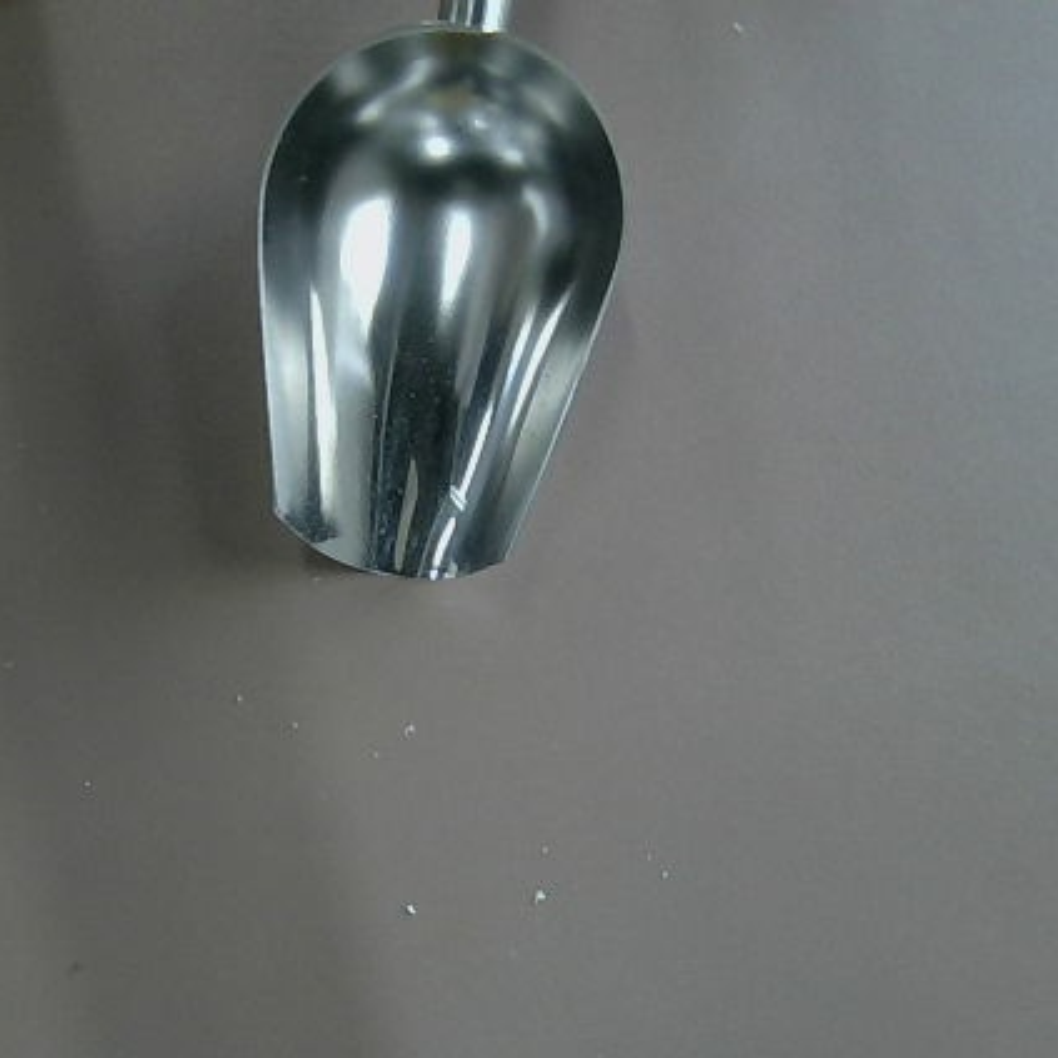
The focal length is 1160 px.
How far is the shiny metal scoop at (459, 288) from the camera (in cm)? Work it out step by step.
Actual size ≈ 9.4 cm
Edge pixels: (263, 288), (609, 288)
Size in pixels = 609 - 263 = 346 px
Distance = focal length · actual size / size in pixels = 1160 · 9.4 / 346 = 31.5 cm
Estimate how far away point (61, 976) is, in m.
0.361
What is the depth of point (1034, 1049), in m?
0.347
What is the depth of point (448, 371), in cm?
32.7
